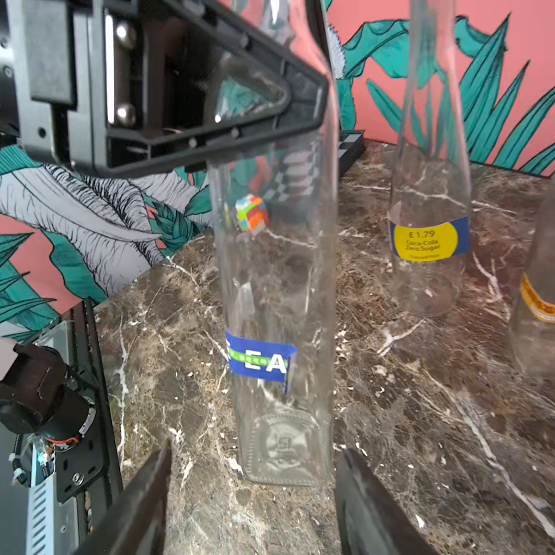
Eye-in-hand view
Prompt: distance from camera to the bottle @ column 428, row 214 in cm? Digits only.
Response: 28.8

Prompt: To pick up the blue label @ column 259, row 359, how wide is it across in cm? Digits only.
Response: 1.8

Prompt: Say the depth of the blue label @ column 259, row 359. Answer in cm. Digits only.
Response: 14.9

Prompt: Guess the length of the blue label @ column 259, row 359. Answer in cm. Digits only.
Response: 3.1

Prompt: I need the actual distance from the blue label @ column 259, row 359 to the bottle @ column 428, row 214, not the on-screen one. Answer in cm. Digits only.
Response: 23.3

